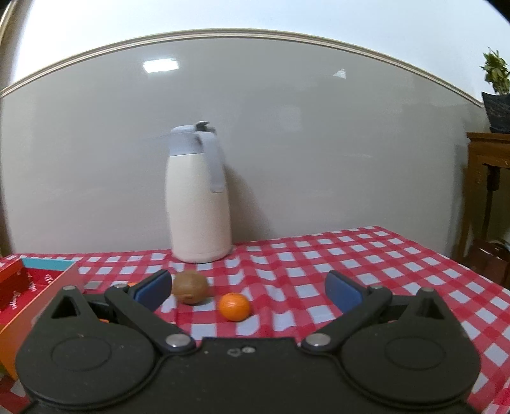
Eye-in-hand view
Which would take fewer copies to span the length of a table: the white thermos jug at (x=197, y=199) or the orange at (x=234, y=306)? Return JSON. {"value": "the white thermos jug"}
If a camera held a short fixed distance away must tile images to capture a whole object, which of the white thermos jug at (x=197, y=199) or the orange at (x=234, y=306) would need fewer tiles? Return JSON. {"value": "the orange"}
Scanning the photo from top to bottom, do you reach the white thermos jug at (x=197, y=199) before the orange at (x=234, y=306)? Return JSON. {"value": "yes"}
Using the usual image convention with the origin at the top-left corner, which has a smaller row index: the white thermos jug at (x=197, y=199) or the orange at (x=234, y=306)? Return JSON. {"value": "the white thermos jug"}
